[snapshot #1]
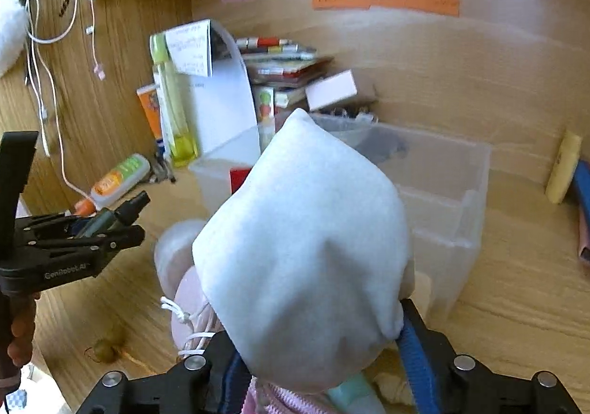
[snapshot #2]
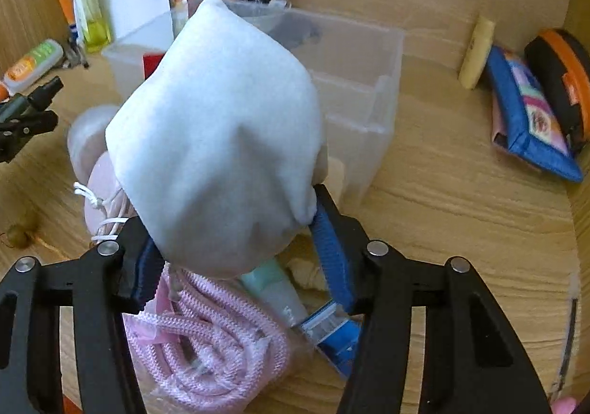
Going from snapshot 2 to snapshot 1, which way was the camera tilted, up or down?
up
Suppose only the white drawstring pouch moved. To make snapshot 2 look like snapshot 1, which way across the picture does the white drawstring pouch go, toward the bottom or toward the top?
toward the bottom
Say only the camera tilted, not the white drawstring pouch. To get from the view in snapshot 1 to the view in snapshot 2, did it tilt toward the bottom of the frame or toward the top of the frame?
toward the bottom of the frame
